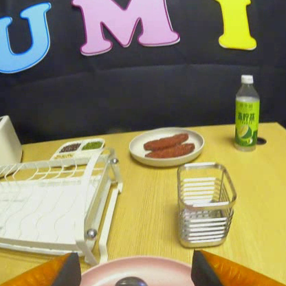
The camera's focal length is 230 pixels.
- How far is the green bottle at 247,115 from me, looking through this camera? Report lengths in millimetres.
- 501mm.
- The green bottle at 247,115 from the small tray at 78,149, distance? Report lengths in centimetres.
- 48.2cm.
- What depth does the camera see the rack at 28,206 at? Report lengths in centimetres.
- 43.1cm.
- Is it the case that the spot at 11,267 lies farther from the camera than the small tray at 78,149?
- No.
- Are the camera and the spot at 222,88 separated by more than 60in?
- No.
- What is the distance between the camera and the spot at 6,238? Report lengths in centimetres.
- 27.8cm.
